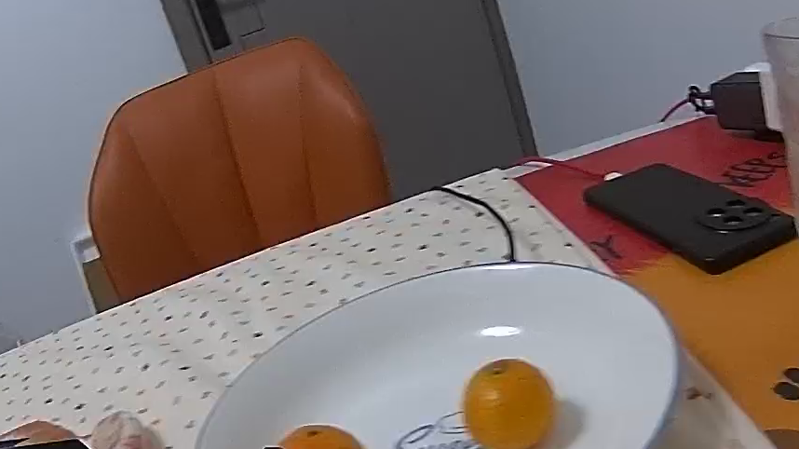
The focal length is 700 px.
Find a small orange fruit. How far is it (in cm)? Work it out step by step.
Pixel: (507, 398)
Edges: (464, 421), (553, 391)
Apparent span = √((553 − 464)² + (421 − 391)²) = 94 px
Actual span ≈ 3.7 cm
Distance from the camera = focal length × actual span ÷ apparent span = 700 × 3.7 ÷ 94 = 27.6 cm
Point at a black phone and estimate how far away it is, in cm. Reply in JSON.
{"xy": [714, 225], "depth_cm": 37.8}
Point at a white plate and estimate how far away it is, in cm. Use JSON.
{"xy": [384, 368], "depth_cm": 35.7}
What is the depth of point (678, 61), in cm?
105.6
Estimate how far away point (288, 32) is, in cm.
182.9
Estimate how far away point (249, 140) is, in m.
1.081
